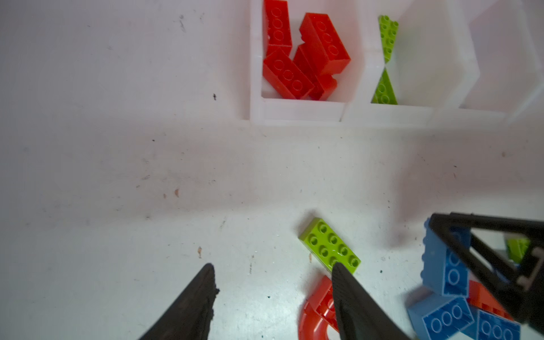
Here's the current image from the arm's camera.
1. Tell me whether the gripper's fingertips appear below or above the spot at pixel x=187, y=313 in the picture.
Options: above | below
above
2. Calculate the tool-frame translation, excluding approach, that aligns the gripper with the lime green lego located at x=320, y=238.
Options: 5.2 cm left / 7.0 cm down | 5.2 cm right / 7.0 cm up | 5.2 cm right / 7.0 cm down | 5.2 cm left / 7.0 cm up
5.2 cm right / 7.0 cm down
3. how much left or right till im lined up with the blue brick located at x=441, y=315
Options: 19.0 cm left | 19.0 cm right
19.0 cm right
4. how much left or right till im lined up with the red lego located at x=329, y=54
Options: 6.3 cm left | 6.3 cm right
6.3 cm right
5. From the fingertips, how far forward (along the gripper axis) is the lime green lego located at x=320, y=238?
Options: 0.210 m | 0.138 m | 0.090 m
0.090 m
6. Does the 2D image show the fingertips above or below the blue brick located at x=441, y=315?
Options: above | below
above
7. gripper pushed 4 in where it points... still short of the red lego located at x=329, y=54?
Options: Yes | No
Yes
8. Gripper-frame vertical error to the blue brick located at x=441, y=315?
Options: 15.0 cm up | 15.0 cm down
15.0 cm down
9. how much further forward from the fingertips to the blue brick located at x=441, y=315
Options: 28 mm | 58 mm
58 mm
